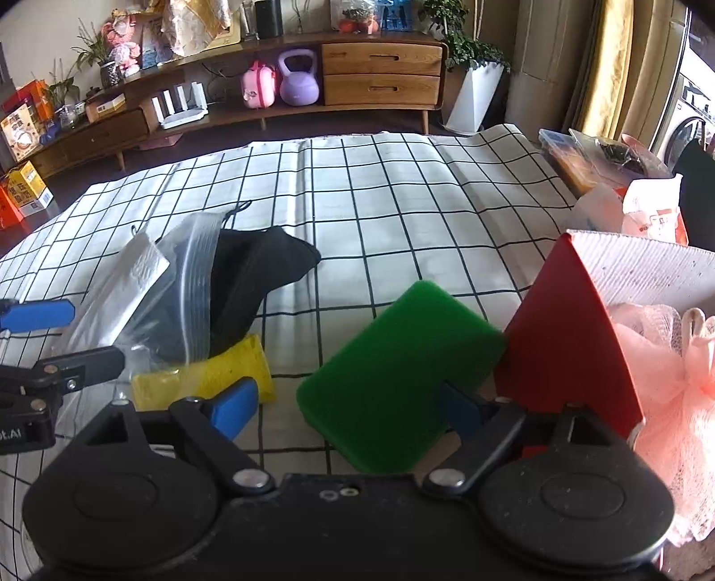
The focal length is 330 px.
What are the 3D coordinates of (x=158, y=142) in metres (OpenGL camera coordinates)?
(-1.003, 0.847, -1.379)

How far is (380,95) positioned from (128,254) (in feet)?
4.524

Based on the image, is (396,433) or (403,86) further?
(403,86)

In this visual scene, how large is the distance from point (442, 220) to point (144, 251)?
0.235m

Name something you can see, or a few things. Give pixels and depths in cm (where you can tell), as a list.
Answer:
- red box (568,340): 11.7 cm
- pink mesh bath pouf (670,380)
- zip bag (179,286): 15.7 cm
- green sponge (402,385): 15.3 cm

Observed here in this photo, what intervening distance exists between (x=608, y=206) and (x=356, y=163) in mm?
259

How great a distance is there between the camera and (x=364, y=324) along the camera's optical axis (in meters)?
0.219

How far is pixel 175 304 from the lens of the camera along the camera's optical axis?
159mm

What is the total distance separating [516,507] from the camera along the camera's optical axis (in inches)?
1.74

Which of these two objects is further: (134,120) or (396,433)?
(134,120)

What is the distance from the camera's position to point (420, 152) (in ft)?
1.157

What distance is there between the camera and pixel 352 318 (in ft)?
0.728

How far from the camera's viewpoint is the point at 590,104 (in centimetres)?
91.6

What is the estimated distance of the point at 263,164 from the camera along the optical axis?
34.8 cm

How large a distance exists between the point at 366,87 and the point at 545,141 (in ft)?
3.678

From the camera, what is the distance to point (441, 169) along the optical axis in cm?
33.3

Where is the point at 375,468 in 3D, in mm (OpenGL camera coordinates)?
(12, -76, -142)

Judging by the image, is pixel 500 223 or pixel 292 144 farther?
pixel 292 144
